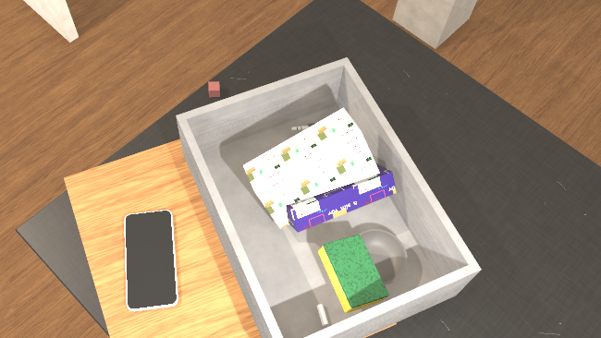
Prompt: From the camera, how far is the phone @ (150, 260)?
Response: It's about 93.8 cm away.

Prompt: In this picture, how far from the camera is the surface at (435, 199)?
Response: Roughly 90.0 cm from the viewpoint.

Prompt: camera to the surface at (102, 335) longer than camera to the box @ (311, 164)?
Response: Yes.

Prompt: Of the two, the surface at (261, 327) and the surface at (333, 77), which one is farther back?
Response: Probably the surface at (333, 77).

